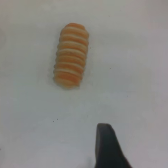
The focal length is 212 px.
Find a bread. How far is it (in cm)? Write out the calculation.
Location: (71, 55)
Endpoints: (66, 88), (76, 23)
Apparent size = sqrt((76 - 66)^2 + (88 - 23)^2) = 66 px
Actual size ≈ 14.3 cm
Depth = focal length * actual size / apparent size = 212 * 14.3 / 66 = 45.9 cm
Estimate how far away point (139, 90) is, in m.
0.434
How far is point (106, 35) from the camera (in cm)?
48.5
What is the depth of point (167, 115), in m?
0.413
